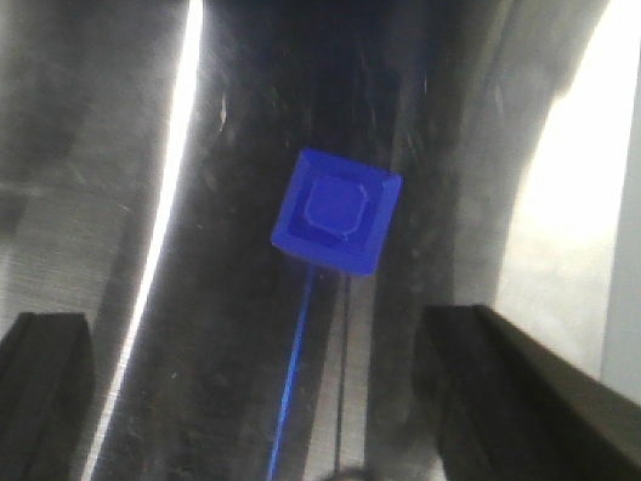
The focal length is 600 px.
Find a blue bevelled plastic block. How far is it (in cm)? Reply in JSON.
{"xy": [340, 202], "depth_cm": 24.9}
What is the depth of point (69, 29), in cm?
36.7
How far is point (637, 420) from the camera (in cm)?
7.6
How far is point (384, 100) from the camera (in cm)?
33.5
